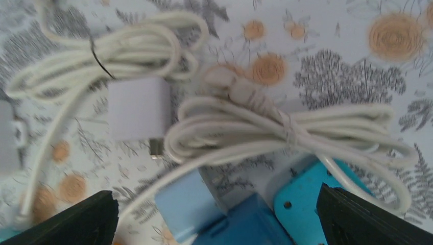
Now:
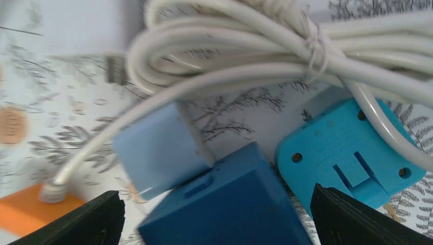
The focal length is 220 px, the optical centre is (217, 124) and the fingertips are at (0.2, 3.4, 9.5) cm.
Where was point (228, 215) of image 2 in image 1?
out of view
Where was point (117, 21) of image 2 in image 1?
[158, 117]
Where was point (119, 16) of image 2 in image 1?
[160, 114]
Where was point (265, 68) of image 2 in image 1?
[258, 144]
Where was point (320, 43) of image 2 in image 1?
[291, 129]
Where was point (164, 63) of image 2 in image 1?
[189, 141]
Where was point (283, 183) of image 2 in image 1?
[280, 225]
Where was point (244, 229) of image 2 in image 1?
out of view
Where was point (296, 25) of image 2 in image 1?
[275, 117]
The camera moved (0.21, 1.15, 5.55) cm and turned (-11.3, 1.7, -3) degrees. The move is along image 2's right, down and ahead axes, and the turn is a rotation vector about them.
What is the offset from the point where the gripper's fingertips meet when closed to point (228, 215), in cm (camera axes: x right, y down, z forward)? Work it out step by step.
In image 1: out of view, so can't triangulate
Estimated depth: about 8.1 cm
Right of the camera = (x - centre x) * depth / focal length = (228 - 217) * 8.1 / 220 = 0.4 cm
Down from the camera = (y - centre y) * depth / focal length = (215 - 124) * 8.1 / 220 = 3.4 cm
From the fingertips = (right, down, depth) - fingertips = (0.4, 3.4, 8.1) - (0.2, 3.4, 9.5) = (0.2, 0.0, -1.4) cm
Between the fingers? yes
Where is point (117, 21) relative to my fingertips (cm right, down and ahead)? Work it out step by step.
In image 1: (158, 117)
Lens distortion: small
With the camera's turn undone = (158, 117) rotated by (11.3, -1.7, 3) degrees = (151, 69)
Shift in y = 69 - 21 = 48 px
Pixels from centre = 69 - 124 = -55 px
Depth = (focal length * move down - pixels from centre * move ahead) / shift = (220 * 1.15 - (-55) * 5.55) / 48 = (253 - (-305.25)) / 48 = 558.25 / 48 = 11.6 cm
Right of the camera = (x - centre x) * depth / focal length = (117 - 217) * 11.6 / 220 = -5.3 cm
Down from the camera = (y - centre y) * depth / focal length = (21 - 124) * 11.6 / 220 = -5.4 cm
From the fingertips = (right, down, depth) - fingertips = (-5.3, -5.4, 11.6) - (0.2, 3.4, 9.5) = (-5.5, -8.8, 2.1) cm
Between the fingers? no
